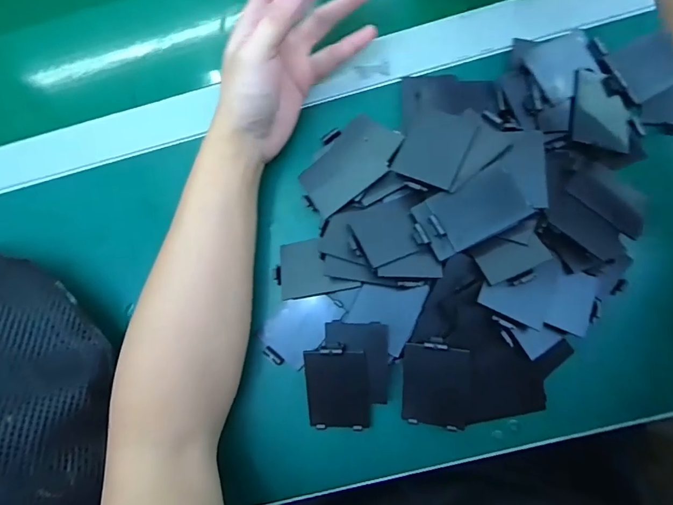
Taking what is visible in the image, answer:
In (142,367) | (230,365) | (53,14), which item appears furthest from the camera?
(53,14)

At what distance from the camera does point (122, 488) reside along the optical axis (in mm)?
255

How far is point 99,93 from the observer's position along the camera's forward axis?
91.1 cm

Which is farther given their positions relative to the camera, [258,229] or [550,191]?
[258,229]

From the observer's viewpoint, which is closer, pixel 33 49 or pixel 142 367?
pixel 142 367

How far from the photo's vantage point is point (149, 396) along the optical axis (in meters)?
0.27

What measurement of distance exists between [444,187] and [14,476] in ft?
1.13

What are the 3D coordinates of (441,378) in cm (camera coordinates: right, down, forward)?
(7.5, 9.0, 30.7)

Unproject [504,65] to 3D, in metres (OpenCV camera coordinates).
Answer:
(0.132, -0.147, 0.336)

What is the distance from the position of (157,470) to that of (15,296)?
17.2 cm

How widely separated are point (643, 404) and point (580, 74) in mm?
251

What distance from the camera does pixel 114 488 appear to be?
25.7cm

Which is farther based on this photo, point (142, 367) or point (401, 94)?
point (401, 94)

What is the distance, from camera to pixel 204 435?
28.7 cm

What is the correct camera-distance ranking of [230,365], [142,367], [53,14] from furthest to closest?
[53,14], [230,365], [142,367]

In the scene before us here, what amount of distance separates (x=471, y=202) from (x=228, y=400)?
0.23 m

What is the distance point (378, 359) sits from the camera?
0.31 metres

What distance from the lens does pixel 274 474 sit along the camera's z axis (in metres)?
0.32

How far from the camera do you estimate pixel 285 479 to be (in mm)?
315

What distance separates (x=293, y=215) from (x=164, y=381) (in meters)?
0.15

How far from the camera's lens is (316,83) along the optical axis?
345 mm

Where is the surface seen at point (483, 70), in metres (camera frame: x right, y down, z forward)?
(0.116, -0.144, 0.338)

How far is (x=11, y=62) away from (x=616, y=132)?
98.1cm
